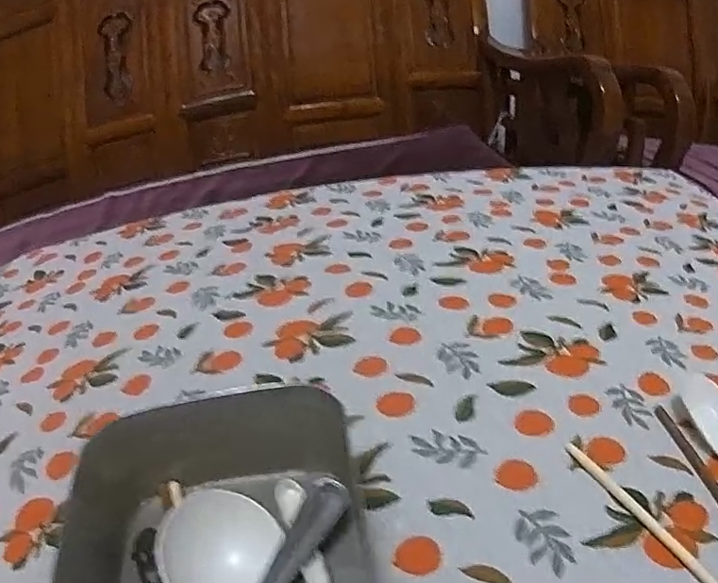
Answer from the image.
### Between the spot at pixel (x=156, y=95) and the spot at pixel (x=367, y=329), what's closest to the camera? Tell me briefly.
The spot at pixel (x=367, y=329) is in front.

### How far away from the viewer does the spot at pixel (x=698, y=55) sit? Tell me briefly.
The depth is 126.5 centimetres.

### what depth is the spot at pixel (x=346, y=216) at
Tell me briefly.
57.6 centimetres.

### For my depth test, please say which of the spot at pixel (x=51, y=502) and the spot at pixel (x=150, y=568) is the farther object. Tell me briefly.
the spot at pixel (x=51, y=502)

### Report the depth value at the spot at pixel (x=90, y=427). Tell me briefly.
It's roughly 33.3 centimetres from the lens.

